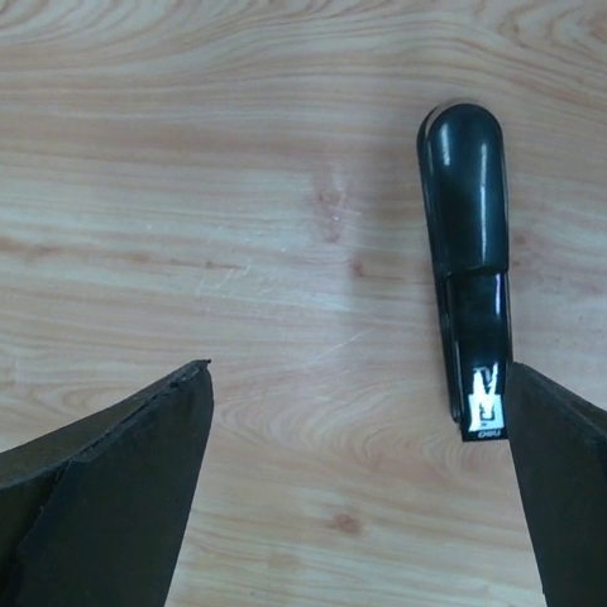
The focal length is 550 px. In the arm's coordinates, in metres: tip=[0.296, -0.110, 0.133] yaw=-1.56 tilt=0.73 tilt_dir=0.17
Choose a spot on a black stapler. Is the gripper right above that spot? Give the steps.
Black stapler: at (467, 253)
Going straight down, the gripper lands at: (392, 302)
Gap right in the image ~ 0.032 m
Gap up in the image ~ 0.029 m
Image right, in the arm's axes = (cos(yaw), sin(yaw)) = (cos(-1.56), sin(-1.56)) = (0.011, -1.000)
Image up, in the arm's axes = (-sin(yaw), cos(yaw)) = (1.000, 0.011)
Move = gap right * image right + gap up * image up = 0.032 * (0.011, -1.000) + 0.029 * (1.000, 0.011) = (0.029, -0.032) m
Target = tip + move = (0.296, -0.110) + (0.029, -0.032) = (0.325, -0.142) m
Length of the move = sqrt(0.029**2 + (-0.032)**2) = 0.043 m
Lined up (within 0.02 m)? 0.043 >= 0.02, so no
